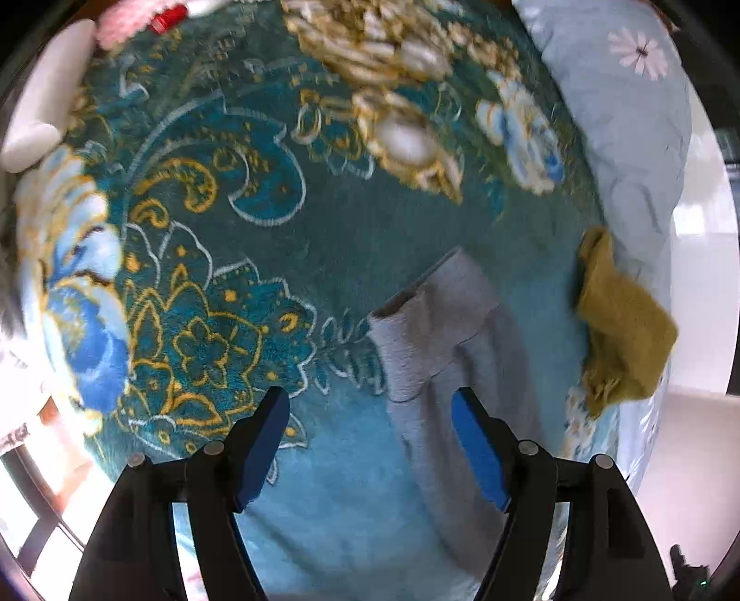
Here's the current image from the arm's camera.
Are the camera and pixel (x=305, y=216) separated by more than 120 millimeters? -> yes
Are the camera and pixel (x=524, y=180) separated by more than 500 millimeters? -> no
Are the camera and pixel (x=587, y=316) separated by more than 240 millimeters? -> yes
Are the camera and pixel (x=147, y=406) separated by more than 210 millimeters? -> no
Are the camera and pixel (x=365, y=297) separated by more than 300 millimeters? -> no
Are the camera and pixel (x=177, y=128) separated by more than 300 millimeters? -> no
